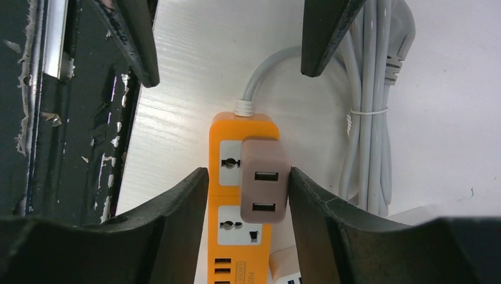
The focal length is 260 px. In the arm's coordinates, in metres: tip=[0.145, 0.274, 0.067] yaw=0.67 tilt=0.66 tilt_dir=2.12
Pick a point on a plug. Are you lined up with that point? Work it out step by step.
Plug: pixel (265, 165)
Spot straight below the gripper: (246, 171)
Offset right in the picture ≈ 0.008 m
Offset up in the picture ≈ 0.009 m
Picture right, in the arm's axes = (cos(yaw), sin(yaw)) = (cos(0.67), sin(0.67)) = (0.784, 0.621)
Picture up, in the arm's axes = (-sin(yaw), cos(yaw)) = (-0.621, 0.784)
Move = offset right · picture right + offset up · picture up = 0.008 · (0.784, 0.621) + 0.009 · (-0.621, 0.784) = (0.001, 0.012) m
Goal = tip + move = (0.145, 0.274) + (0.001, 0.012) = (0.146, 0.286) m
Distance to move = √(0.001² + 0.012²) = 0.012 m
Lined up (within 0.02 m)? 0.012 < 0.02, so yes
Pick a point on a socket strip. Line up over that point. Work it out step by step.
Socket strip: pixel (238, 239)
Spot straight below the gripper: (246, 171)
Offset right in the picture ≈ -0.004 m
Offset up in the picture ≈ -0.066 m
Picture right, in the arm's axes = (cos(yaw), sin(yaw)) = (cos(0.67), sin(0.67)) = (0.784, 0.621)
Picture up, in the arm's axes = (-sin(yaw), cos(yaw)) = (-0.621, 0.784)
Move = offset right · picture right + offset up · picture up = -0.004 · (0.784, 0.621) + (-0.066) · (-0.621, 0.784) = (0.038, -0.054) m
Goal = tip + move = (0.145, 0.274) + (0.038, -0.054) = (0.183, 0.220) m
Distance to move = √(0.038² + (-0.054)²) = 0.066 m
Lined up before the move (within 0.02 m)? 0.066 ≥ 0.02, so no
